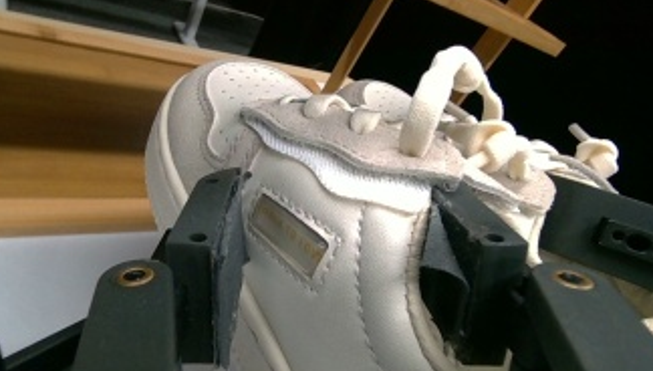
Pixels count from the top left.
(1) Compared with the spot at pixel (x=220, y=240), is the spot at pixel (x=527, y=79) closer to the camera? Yes or no?
Solution: No
(2) How far does the spot at pixel (x=408, y=228) sit from the spot at pixel (x=111, y=246), in meters? Tell me briefly.
Solution: About 0.208 m apart.
(3) In the actual world, the spot at pixel (x=470, y=238) is how far from the spot at pixel (x=527, y=79), in meters? Tell me briefly.
Solution: It's about 1.203 m.
(4) Depth reading at the spot at pixel (x=408, y=228), in meters? Tell me briefly.
Solution: About 0.089 m from the camera.
(5) How far away does the spot at pixel (x=470, y=238) sit from the point where this was shot, in meters? Tell me briefly.
Solution: Roughly 0.076 m.
(6) Who's farther from the camera here, the spot at pixel (x=111, y=246) or the spot at pixel (x=543, y=25)? Tell me briefly.
Solution: The more distant is the spot at pixel (x=543, y=25).
(7) Please verify whether the lens is less than 0.2 m from the spot at pixel (x=323, y=238). Yes or no?
Solution: Yes
